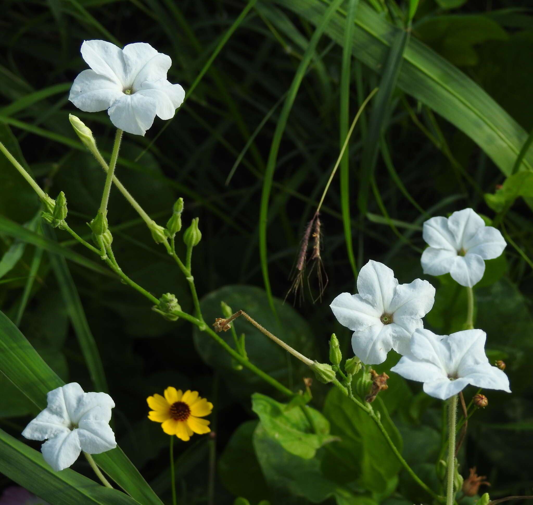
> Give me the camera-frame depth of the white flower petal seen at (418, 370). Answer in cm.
It's 26.7 cm away.
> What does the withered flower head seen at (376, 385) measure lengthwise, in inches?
Around 0.5 in long.
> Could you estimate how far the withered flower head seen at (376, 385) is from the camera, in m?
0.301 m.
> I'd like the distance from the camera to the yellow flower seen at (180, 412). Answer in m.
Maybe 0.344 m.
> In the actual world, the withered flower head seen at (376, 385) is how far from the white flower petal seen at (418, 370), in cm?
Roughly 3.6 cm.
